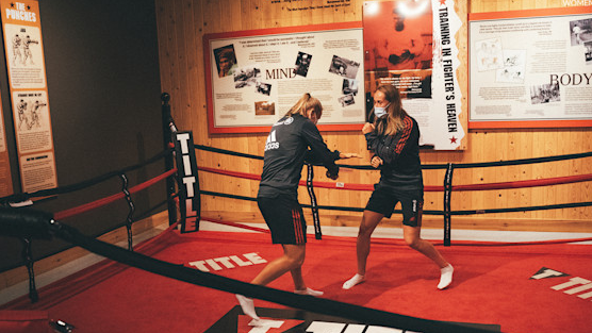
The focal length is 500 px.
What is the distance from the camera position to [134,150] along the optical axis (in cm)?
578

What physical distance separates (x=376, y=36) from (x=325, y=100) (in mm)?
904

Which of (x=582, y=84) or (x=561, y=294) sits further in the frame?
(x=582, y=84)

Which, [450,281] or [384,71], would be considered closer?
[450,281]

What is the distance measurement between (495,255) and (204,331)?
2656mm

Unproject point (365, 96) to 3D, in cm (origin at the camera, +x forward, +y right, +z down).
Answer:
(556, 78, -78)

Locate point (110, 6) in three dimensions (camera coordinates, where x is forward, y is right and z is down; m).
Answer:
(5.40, -1.96, -1.69)

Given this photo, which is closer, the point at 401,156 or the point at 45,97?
the point at 401,156

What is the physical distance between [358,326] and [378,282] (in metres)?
0.83

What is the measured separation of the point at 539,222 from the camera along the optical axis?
5.19m

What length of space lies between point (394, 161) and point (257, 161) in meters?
2.78

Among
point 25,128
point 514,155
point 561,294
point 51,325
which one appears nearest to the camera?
point 51,325

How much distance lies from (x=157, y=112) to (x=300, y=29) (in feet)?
6.63

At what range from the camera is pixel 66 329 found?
1.36 m

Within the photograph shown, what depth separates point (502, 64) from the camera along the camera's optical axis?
5.09m

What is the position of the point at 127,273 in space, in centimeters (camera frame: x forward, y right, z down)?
(432, -142, 91)

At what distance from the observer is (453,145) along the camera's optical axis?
5.32 metres

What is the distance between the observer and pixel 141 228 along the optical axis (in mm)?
5857

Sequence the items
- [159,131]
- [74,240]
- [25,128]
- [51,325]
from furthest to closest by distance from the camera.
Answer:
[159,131]
[25,128]
[51,325]
[74,240]

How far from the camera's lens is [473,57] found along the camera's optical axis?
17.0 ft

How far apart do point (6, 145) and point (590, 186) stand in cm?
545

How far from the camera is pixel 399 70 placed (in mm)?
5393

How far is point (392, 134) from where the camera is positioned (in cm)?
349
